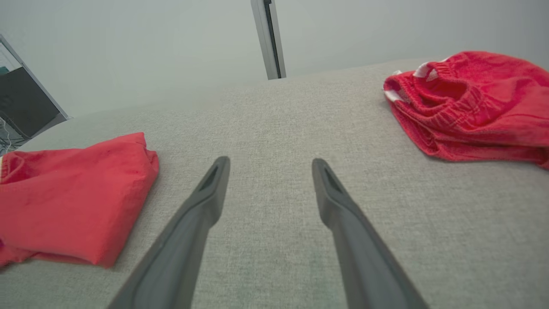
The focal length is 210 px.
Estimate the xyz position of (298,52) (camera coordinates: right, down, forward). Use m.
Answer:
(0.082, -0.317, 0.669)

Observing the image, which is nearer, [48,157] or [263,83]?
[48,157]

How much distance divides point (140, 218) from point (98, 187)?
0.047 meters

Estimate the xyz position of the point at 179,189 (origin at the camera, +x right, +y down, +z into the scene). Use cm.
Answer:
(-9.5, 3.8, 21.4)

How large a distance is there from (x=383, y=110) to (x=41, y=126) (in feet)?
7.173

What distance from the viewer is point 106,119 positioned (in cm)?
44.0

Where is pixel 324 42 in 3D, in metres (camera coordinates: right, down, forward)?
(0.157, -0.334, 0.641)

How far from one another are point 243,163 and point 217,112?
0.146 m

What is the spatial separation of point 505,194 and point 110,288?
30.7 centimetres

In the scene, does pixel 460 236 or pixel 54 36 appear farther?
pixel 54 36

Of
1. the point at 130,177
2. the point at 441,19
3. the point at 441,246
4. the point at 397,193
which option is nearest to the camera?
the point at 441,246

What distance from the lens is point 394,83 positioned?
0.240 metres

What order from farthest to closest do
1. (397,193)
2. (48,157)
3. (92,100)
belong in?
(92,100), (48,157), (397,193)

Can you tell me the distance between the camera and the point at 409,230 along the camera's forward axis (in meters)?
0.146

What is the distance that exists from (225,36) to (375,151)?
630mm

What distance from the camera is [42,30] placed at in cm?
69.5

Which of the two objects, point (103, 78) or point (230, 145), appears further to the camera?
point (103, 78)

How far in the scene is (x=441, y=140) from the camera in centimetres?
18.0

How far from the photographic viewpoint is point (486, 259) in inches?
4.89

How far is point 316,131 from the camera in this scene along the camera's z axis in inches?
9.54

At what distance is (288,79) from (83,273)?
394mm

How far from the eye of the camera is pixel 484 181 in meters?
0.160

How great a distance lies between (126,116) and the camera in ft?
1.384
